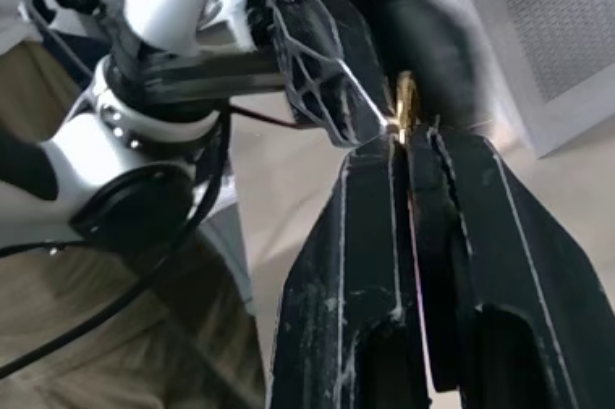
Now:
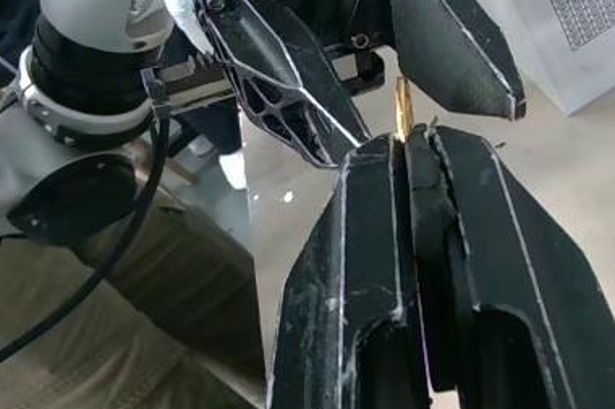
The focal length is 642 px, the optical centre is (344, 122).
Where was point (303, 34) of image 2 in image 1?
moved
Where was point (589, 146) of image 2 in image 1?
[556, 185]
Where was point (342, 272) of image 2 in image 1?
on the gripper
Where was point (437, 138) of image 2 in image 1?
on the gripper
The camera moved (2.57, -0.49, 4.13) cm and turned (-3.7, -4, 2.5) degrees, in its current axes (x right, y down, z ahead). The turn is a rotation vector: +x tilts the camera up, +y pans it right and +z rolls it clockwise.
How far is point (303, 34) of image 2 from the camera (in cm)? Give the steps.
Same point in image 1: it moved, so can't triangulate
Depth ≈ 14.4 cm
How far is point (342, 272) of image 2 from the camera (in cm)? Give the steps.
Same point in image 1: it moves with the camera, so can't triangulate
Depth ≈ 6.6 cm
